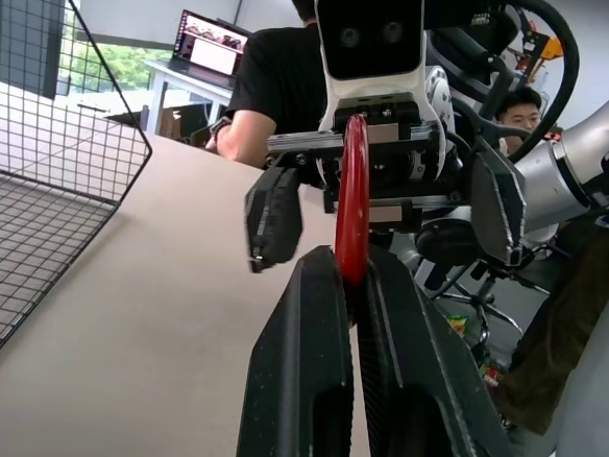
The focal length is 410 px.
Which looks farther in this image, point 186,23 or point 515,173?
point 186,23

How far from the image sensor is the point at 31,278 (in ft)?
0.985

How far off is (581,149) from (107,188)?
1.478ft

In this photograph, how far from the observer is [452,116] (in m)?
0.206

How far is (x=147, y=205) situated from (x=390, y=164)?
342mm

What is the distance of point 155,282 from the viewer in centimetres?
34.5

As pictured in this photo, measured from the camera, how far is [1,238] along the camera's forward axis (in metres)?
0.327

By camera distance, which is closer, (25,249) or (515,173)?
(515,173)

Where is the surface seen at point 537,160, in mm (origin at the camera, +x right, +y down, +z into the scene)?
(189, -55, 330)

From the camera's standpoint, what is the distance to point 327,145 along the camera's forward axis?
17.8 cm

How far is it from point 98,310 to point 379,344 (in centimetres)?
28.4

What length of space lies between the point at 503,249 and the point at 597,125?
0.252 m

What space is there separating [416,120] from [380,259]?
0.100 m

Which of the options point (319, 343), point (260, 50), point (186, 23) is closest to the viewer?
point (319, 343)

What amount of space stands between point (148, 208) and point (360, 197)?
407 millimetres

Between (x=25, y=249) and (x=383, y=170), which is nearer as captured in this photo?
(x=383, y=170)

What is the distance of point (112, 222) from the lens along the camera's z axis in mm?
402

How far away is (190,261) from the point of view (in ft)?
1.266

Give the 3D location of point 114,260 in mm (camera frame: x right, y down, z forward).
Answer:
(-163, 27, 353)

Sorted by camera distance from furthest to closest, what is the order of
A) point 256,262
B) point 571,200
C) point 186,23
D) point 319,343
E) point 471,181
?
point 186,23
point 571,200
point 471,181
point 256,262
point 319,343

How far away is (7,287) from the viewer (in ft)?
0.932

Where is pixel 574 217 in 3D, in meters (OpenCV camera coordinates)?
(0.215, -0.009, 0.324)

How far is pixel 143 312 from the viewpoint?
0.308 metres
